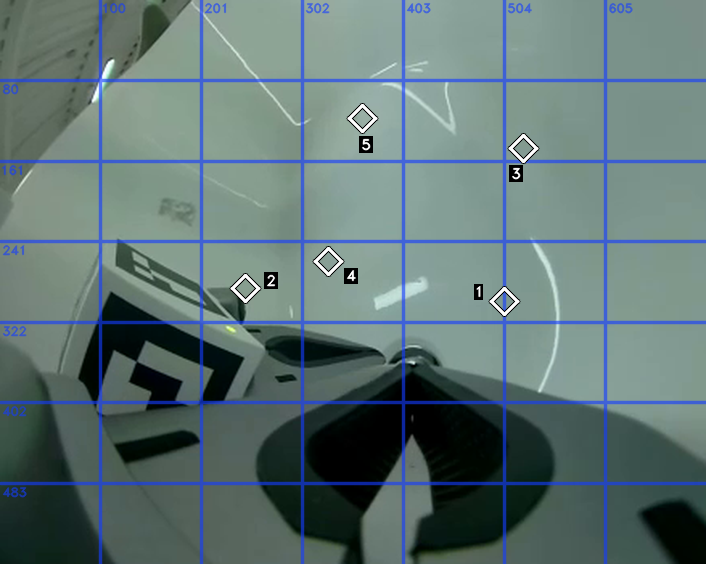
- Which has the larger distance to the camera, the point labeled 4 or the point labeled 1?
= point labeled 4
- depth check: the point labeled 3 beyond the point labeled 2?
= no
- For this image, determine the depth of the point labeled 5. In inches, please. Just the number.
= 17.3
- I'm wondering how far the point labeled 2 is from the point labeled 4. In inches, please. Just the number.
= 5.4
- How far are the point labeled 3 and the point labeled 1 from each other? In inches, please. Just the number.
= 6.4
